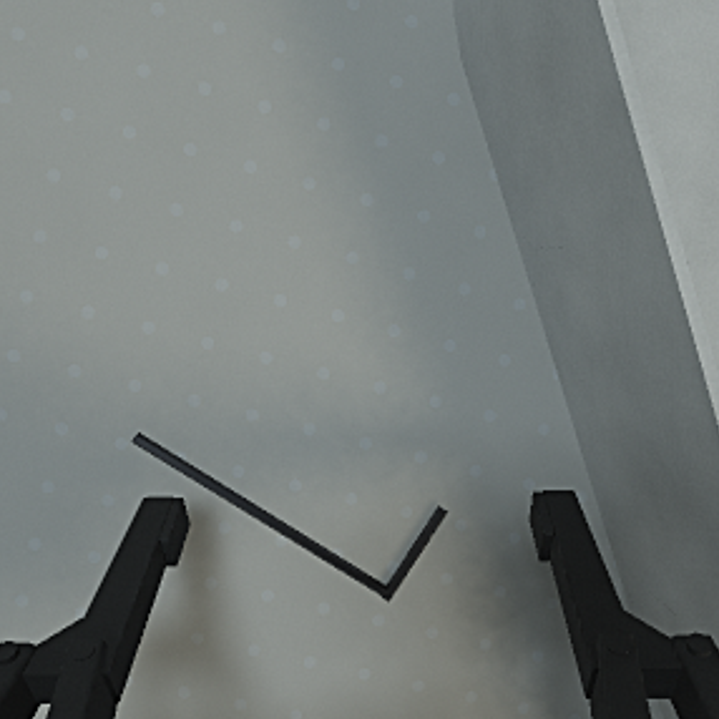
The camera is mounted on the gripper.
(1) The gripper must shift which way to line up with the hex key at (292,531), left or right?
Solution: left
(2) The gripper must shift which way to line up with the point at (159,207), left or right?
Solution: left
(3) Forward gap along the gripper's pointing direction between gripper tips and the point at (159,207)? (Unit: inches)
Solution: 2
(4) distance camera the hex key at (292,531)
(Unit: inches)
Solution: 8
